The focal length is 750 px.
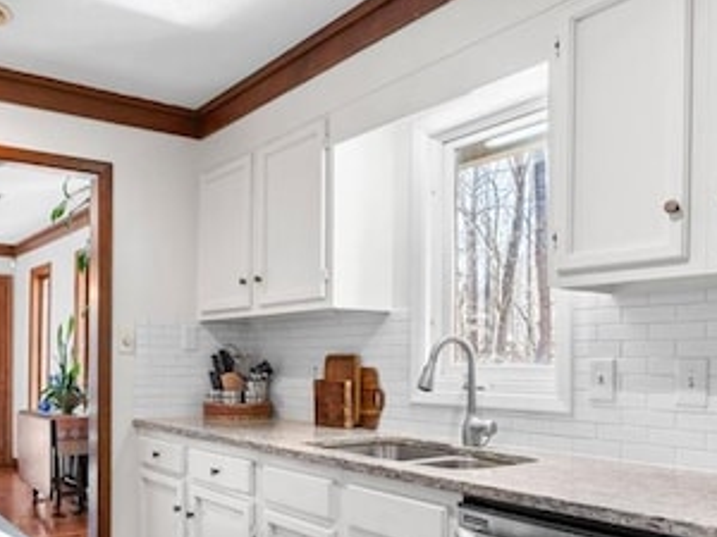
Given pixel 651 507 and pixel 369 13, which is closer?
pixel 651 507

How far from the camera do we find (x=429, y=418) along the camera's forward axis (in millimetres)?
2673

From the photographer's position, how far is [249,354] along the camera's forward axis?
3.62 m

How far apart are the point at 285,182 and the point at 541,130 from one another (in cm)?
98

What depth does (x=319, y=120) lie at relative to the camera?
9.46 ft

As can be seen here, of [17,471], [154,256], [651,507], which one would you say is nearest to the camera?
[651,507]

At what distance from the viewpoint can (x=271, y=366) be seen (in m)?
3.47

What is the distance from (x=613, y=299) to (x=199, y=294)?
2.00 metres

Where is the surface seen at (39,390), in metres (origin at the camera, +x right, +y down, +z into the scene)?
(-3.25, 1.23, 7.17)

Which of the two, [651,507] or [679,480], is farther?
[679,480]

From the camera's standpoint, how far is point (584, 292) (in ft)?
7.25

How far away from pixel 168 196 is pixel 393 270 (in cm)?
126

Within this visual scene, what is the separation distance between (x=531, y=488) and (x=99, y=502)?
2.18 meters

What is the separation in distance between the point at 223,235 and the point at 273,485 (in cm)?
138

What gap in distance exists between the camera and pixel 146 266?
3.41 meters

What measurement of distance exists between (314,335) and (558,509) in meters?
1.81

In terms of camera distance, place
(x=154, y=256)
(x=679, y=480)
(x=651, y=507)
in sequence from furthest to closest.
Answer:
(x=154, y=256) → (x=679, y=480) → (x=651, y=507)

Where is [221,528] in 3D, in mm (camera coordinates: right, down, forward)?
(-507, 958, 2615)

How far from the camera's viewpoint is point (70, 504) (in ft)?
17.6

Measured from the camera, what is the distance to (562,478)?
1784 mm

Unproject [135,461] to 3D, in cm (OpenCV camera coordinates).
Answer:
(-102, 88, 322)

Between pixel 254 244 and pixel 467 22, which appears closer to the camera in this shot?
pixel 467 22

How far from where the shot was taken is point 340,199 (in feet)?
9.20
